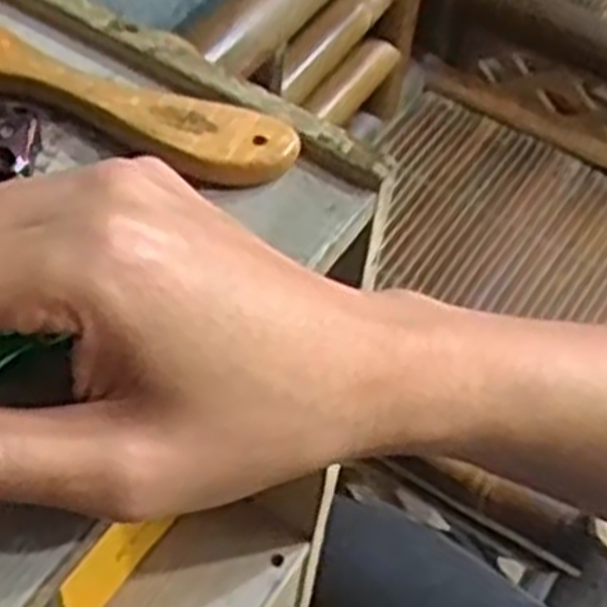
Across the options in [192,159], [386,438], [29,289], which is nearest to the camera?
[29,289]

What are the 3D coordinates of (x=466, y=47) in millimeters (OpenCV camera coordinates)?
(185, -293, 1251)

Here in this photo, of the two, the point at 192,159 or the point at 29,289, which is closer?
the point at 29,289

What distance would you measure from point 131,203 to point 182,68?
0.137 metres

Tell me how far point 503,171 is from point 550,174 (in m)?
0.055

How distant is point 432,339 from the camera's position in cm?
29.9

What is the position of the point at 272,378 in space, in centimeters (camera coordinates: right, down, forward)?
(-0.8, 1.8, 26.5)

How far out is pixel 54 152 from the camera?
0.363 metres

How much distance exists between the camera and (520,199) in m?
1.182

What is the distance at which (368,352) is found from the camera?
28.4 cm

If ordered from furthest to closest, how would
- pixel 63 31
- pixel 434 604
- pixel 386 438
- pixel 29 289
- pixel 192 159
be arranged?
1. pixel 434 604
2. pixel 63 31
3. pixel 192 159
4. pixel 386 438
5. pixel 29 289

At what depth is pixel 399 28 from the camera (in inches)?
42.73

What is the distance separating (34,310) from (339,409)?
0.271 feet

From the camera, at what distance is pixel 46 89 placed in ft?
1.199

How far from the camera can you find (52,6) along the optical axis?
39.4 cm

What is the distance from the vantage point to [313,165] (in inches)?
14.43

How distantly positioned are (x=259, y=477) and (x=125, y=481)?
0.114 feet

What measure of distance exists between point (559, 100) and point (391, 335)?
1025mm

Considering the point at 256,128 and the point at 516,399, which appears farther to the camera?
the point at 256,128

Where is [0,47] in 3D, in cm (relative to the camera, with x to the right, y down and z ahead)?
(-10.7, -9.0, 37.3)

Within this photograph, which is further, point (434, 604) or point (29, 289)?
point (434, 604)

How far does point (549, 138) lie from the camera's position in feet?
3.988

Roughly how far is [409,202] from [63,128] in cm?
81.1
